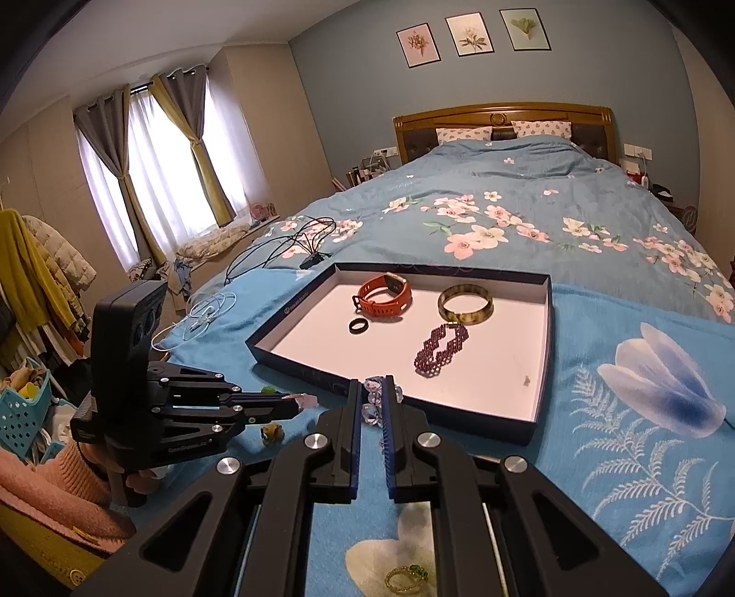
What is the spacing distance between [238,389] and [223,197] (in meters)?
2.609

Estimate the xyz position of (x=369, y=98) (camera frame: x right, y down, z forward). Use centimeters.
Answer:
(0.5, -199.6, 199.5)

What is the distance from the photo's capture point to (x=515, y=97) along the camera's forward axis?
1.380 m

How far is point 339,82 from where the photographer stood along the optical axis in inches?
78.69

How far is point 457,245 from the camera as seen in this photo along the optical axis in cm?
53.5

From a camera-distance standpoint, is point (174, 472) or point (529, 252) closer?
point (174, 472)

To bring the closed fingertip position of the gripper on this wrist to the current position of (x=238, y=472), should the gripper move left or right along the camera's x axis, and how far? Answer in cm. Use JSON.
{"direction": "left", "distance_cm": 3.6}

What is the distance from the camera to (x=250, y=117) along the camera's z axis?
1.880 m

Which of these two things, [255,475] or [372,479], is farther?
[372,479]

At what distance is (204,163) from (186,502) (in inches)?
109.65

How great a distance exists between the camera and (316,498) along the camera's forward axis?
67 millimetres

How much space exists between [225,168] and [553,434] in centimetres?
294.5

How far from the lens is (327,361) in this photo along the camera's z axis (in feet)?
0.947

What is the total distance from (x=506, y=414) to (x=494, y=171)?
1247 mm

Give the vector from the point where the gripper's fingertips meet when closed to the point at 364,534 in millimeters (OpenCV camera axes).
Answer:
(-4, 102, 13)

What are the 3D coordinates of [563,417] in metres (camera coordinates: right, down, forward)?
(0.145, 0.074, 0.164)

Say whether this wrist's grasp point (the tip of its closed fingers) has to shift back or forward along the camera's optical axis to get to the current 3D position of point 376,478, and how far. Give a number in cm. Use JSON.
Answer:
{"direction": "forward", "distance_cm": 4.6}

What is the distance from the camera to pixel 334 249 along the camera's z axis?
83.2 cm

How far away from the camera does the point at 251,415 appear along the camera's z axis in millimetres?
182

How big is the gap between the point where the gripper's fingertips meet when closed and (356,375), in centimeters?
13.5

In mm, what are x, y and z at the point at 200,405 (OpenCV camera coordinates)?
(-138, 71, 194)

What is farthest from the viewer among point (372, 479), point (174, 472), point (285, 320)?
point (285, 320)

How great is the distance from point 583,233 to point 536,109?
5.174 ft

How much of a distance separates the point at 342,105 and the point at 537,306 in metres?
2.832

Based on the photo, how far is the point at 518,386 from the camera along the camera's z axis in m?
0.201

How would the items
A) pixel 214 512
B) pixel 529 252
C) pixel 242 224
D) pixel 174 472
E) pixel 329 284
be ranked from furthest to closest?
pixel 242 224, pixel 529 252, pixel 329 284, pixel 174 472, pixel 214 512

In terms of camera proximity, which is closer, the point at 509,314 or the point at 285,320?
the point at 509,314
